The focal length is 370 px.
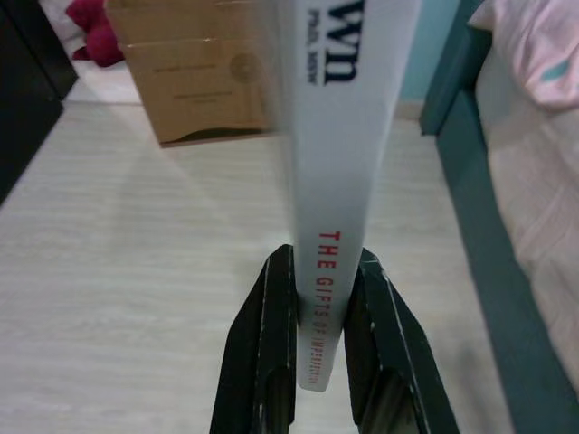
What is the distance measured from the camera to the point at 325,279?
7.4 cm

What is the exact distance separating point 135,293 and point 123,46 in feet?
1.841

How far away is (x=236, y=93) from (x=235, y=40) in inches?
5.99

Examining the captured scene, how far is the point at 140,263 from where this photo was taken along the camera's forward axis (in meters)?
0.851

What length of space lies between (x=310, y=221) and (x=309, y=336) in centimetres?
4.4

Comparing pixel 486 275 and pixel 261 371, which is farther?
pixel 486 275

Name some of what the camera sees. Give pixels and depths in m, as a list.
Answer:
- cardboard box (195, 77): 0.945 m
- book (339, 181): 0.058 m

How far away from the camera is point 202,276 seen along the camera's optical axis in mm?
840

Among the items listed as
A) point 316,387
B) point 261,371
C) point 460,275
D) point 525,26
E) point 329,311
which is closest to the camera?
point 261,371

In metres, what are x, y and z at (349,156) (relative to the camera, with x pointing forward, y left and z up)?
(0.057, -0.009, 0.009)

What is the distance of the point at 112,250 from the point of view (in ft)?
2.845

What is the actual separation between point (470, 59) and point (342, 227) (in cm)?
105.7

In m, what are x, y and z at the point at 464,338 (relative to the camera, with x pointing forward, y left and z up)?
(0.799, -0.372, -0.265)

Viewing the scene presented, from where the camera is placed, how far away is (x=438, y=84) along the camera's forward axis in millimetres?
1070

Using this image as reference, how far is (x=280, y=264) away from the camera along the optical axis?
0.280 ft

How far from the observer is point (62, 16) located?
1.285 metres

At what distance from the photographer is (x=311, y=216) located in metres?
0.062

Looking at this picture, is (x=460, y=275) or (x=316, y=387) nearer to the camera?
(x=316, y=387)
